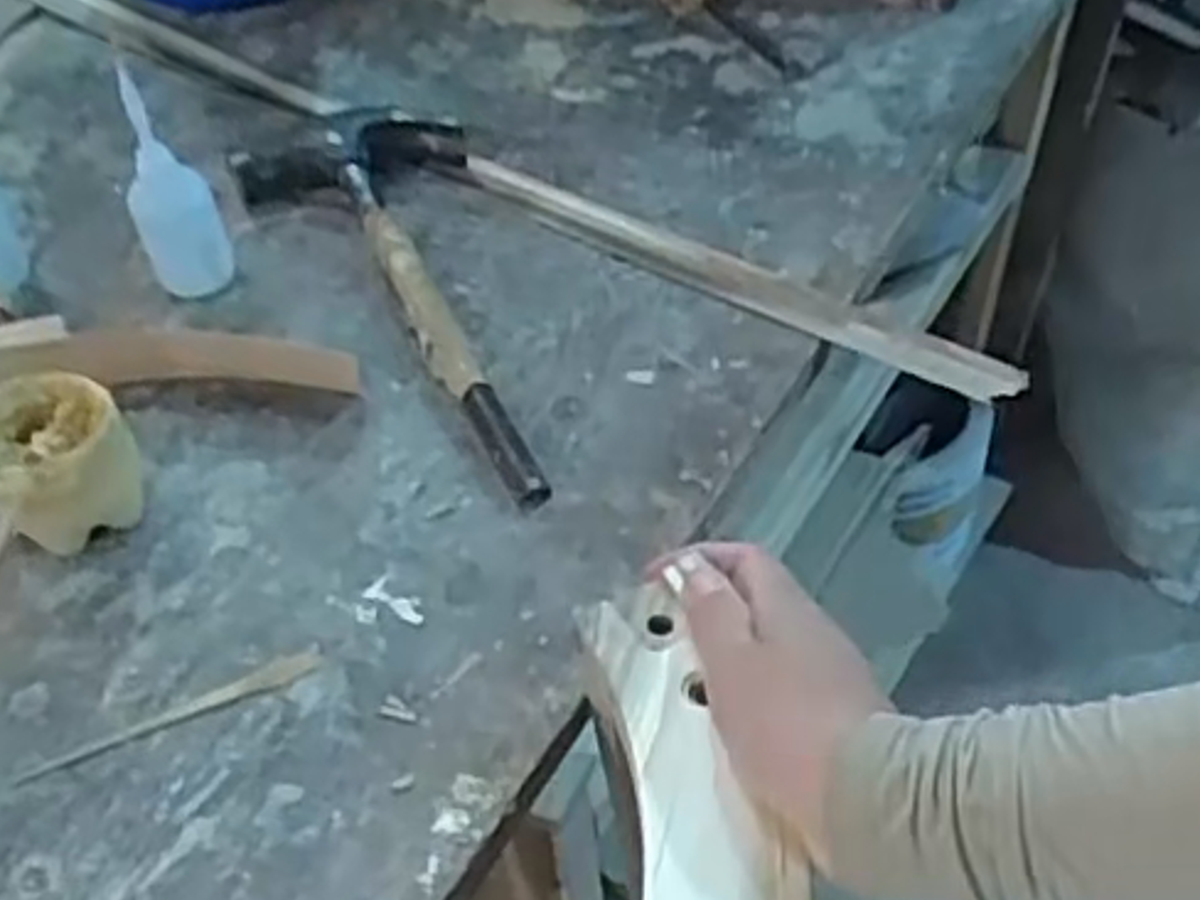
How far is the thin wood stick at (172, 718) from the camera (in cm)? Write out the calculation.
Opposite edges: (24, 785), (319, 655)
Actual size ~ 11.6 cm
Apparent size = sqrt((319 - 24)**2 + (785 - 655)**2) = 322 px
Focal length ~ 1400 px
Distance from the camera = focal length * actual size / apparent size = 1400 * 11.6 / 322 = 50.4 cm
